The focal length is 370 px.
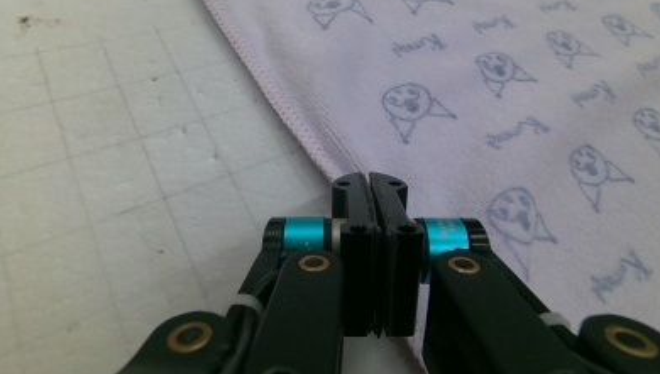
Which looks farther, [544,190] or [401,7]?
[401,7]

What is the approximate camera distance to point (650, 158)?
168 mm

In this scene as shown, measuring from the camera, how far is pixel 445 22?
0.185 metres

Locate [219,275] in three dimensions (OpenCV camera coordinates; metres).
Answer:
(-0.030, 0.024, 0.099)

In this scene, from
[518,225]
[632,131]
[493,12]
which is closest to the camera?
[518,225]

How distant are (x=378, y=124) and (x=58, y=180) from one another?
0.328ft

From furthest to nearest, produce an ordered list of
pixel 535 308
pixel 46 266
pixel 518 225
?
pixel 518 225
pixel 46 266
pixel 535 308

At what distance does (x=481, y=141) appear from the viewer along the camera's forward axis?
141mm

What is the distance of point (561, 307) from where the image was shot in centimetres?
10.0

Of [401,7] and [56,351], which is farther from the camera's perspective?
[401,7]

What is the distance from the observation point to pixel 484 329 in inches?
2.22

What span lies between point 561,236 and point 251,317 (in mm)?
107

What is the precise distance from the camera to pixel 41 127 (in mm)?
111

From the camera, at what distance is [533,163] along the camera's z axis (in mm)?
142

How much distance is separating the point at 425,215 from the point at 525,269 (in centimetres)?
3.2

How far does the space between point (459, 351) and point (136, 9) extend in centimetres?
16.3

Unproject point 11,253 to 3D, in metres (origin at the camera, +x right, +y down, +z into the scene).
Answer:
(-0.080, 0.017, 0.092)

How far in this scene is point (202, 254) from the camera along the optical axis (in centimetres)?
10.1

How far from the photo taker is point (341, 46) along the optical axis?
15.4cm

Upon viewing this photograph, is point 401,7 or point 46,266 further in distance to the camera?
point 401,7

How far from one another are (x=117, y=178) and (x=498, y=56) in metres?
0.175

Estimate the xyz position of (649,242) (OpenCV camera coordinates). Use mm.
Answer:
(116, 20, 132)
